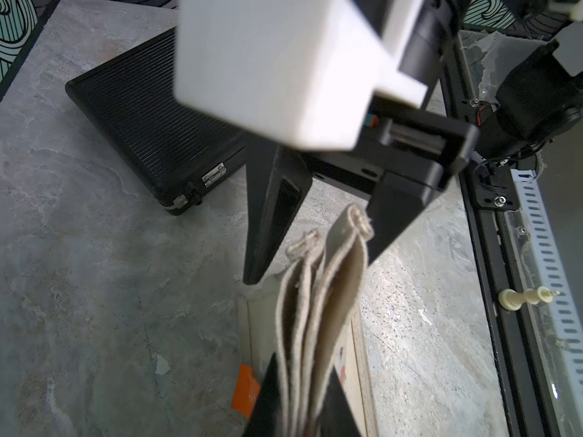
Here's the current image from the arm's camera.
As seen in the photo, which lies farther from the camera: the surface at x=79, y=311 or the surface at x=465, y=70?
The surface at x=465, y=70
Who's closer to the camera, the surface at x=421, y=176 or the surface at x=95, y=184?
The surface at x=421, y=176
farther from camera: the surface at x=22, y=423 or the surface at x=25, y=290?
The surface at x=25, y=290
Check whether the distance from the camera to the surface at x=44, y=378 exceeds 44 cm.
No
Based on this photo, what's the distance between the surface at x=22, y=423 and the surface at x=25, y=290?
12.9 cm
